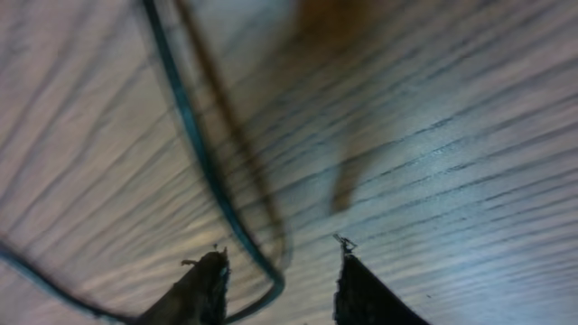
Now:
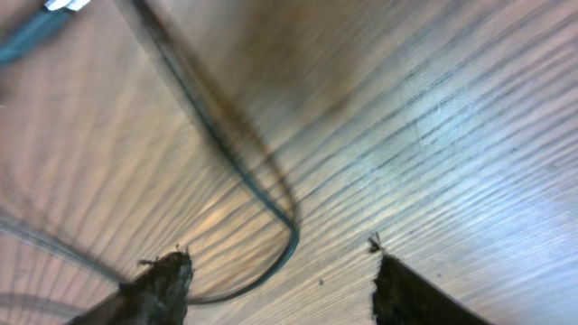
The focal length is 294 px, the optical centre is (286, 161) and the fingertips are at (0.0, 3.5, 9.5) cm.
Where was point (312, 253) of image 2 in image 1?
[307, 297]
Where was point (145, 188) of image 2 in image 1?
[119, 189]
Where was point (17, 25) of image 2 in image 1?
out of view
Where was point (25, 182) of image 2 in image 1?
out of view
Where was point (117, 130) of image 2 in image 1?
[100, 111]
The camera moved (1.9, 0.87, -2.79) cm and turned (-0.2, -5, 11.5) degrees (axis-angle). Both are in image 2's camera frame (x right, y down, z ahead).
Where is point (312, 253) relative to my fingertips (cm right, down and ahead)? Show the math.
Same point in image 1: (307, 297)
Lens distortion: small
Without the rotation = (307, 297) rotated by (0.2, 5, -11.5) degrees = (360, 288)
Parallax in x = 360 - 312 = 48 px
Pixels from centre = 360 - 286 = 74 px
Depth = (focal length · move right - pixels from centre · move ahead) / parallax = (294 · 1.9 - 74 · (-2.79)) / 48 = (558.6 - (-206.46)) / 48 = 765.06 / 48 = 15.9 cm
Right of the camera = (x - centre x) · depth / focal length = (312 - 286) · 15.9 / 294 = 1.4 cm
Down from the camera = (y - centre y) · depth / focal length = (253 - 161) · 15.9 / 294 = 5.0 cm
From the fingertips = (right, down, depth) - fingertips = (1.4, 5.0, 15.9) - (0.0, 3.5, 9.5) = (1.4, 1.5, 6.4) cm
Would the fingertips close on that exact spot? no
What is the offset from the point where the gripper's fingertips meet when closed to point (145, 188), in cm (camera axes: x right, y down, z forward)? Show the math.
Same point in image 1: (119, 189)
Lens distortion: small
Without the rotation = (119, 189) rotated by (0.2, 5, -11.5) degrees = (160, 216)
Parallax in y = 216 - 188 = 28 px
Pixels from centre = 216 - 161 = 55 px
Depth = (focal length · move down - pixels from centre · move ahead) / parallax = (294 · 0.87 - 55 · (-2.79)) / 28 = (255.78 - (-153.45)) / 28 = 409.23 / 28 = 14.6 cm
Right of the camera = (x - centre x) · depth / focal length = (145 - 286) · 14.6 / 294 = -7.0 cm
Down from the camera = (y - centre y) · depth / focal length = (188 - 161) · 14.6 / 294 = 1.3 cm
From the fingertips = (right, down, depth) - fingertips = (-7.0, 1.3, 14.6) - (0.0, 3.5, 9.5) = (-7.0, -2.2, 5.1) cm
Would the fingertips close on that exact spot? no
